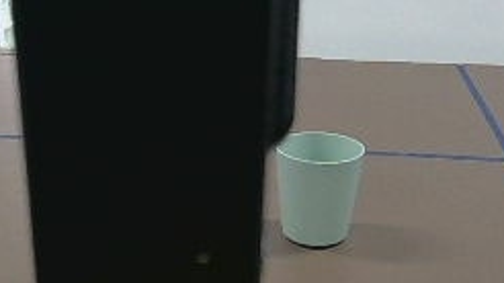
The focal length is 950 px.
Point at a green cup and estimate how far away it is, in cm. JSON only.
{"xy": [318, 163], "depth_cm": 79.5}
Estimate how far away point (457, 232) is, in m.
0.856
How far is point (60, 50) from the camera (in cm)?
10.1
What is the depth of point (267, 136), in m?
0.106
